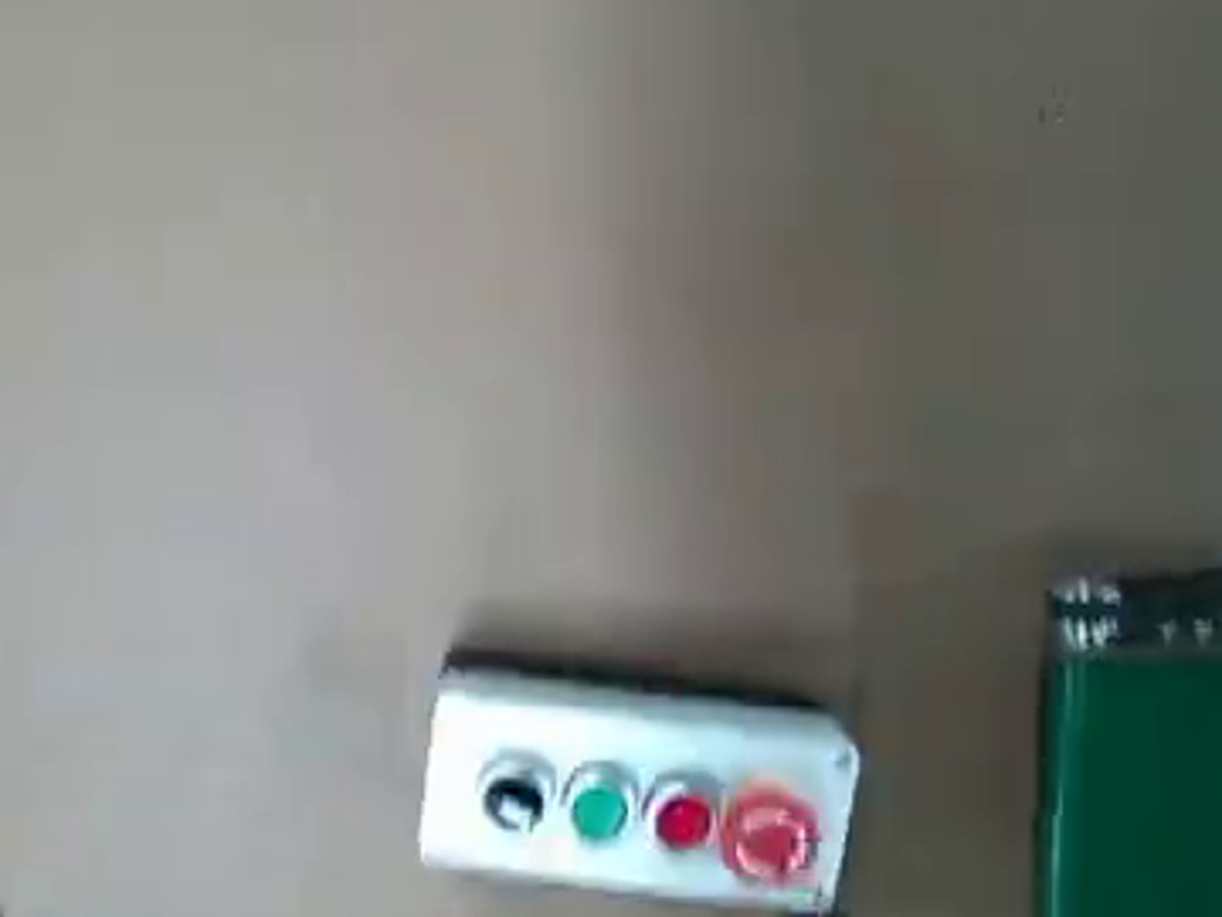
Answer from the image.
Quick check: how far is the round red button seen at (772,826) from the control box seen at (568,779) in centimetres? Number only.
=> 8.0
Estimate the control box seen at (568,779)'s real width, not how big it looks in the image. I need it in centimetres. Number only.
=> 8.1
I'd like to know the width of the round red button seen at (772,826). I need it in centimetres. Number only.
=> 3.8
